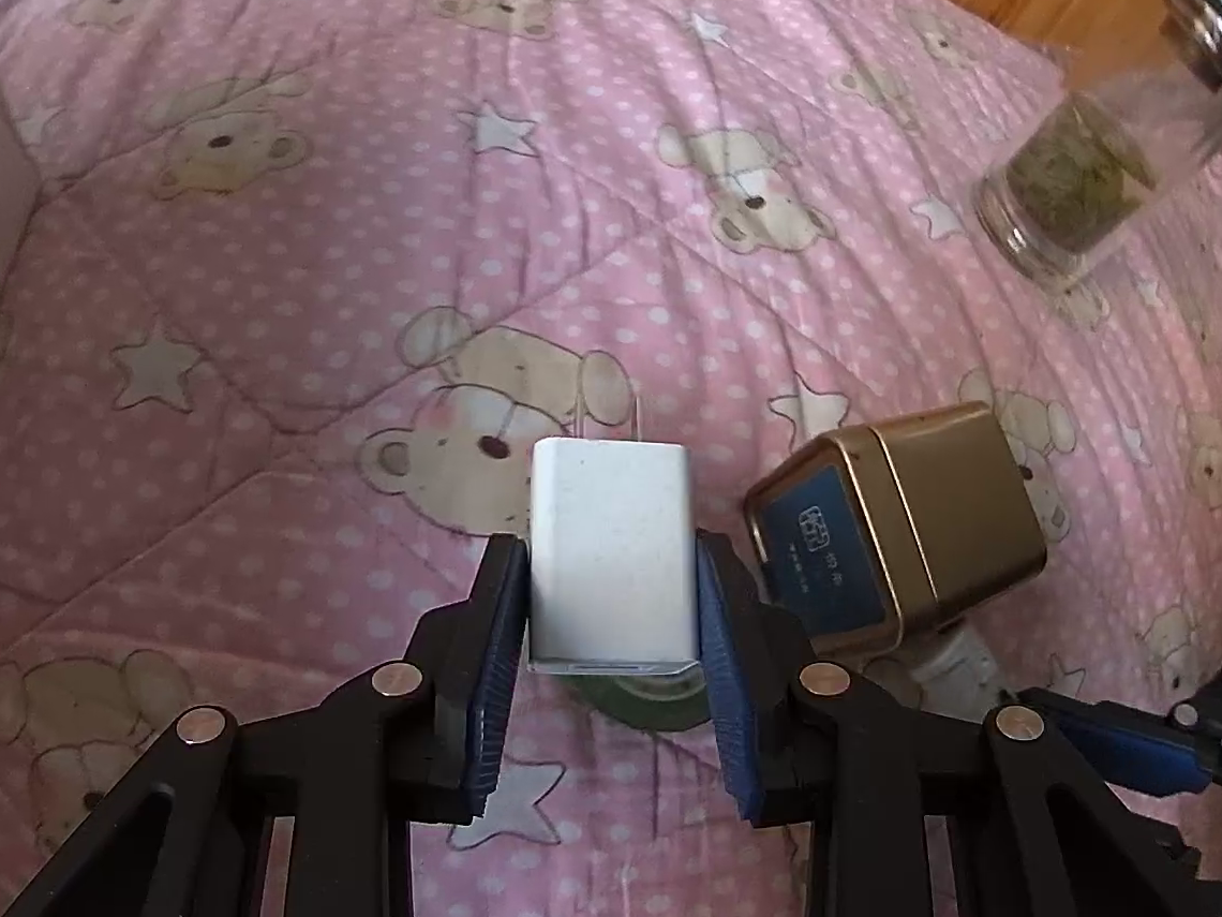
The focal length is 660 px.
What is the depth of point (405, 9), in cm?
22.0
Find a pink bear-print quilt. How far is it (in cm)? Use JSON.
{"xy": [425, 166], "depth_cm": 18.5}
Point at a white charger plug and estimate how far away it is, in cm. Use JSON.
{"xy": [609, 505], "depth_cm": 11.7}
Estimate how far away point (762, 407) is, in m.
0.176
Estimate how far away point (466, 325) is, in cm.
16.5
